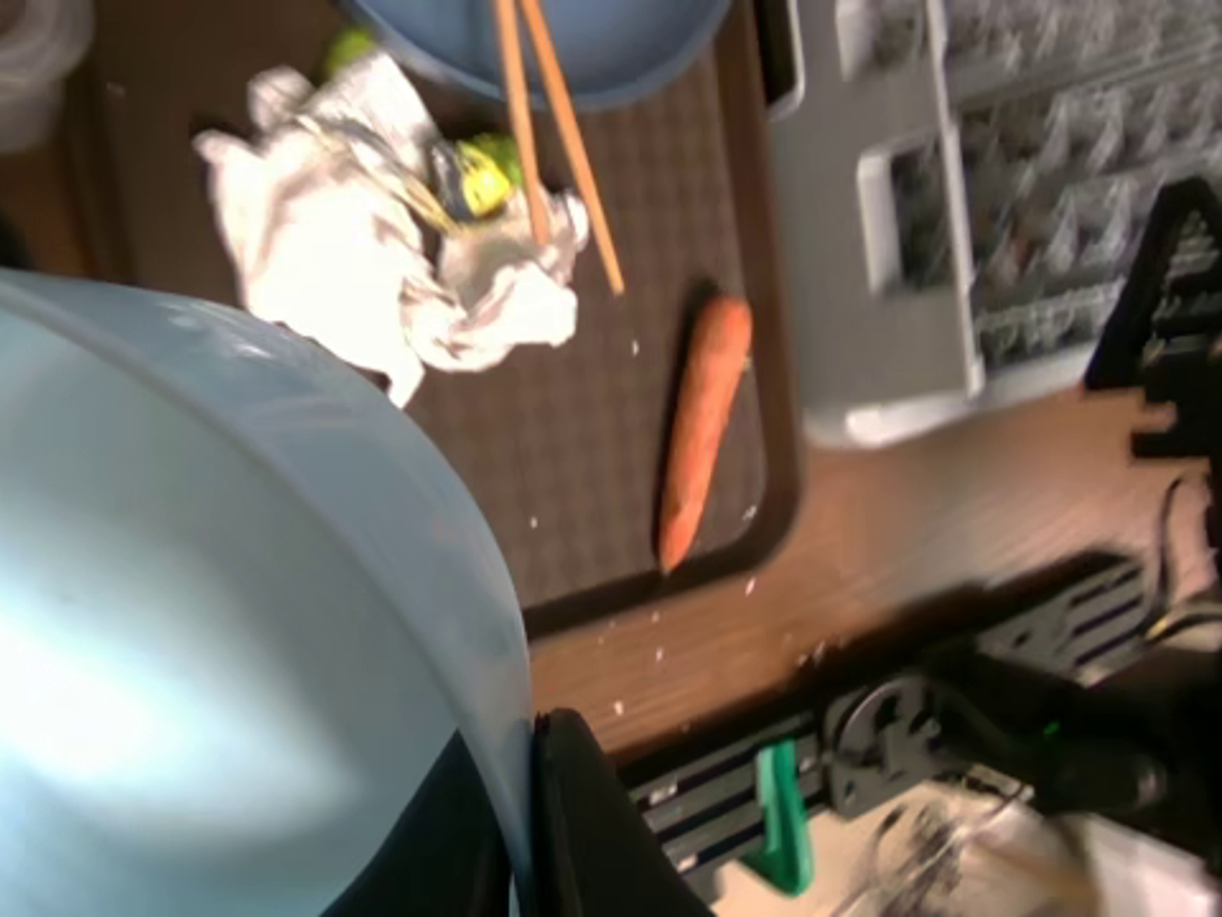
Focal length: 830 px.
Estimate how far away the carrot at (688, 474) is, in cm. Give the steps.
True size ≈ 13.1 cm
Edge pixels: (666, 571), (731, 296)
Apparent size = √((731 - 666)² + (571 - 296)²) = 283 px
Distance = focal length × true size / apparent size = 830 × 13.1 / 283 = 38.4 cm
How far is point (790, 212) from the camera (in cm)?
40.2
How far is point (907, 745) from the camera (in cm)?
44.2
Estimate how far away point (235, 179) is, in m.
0.293
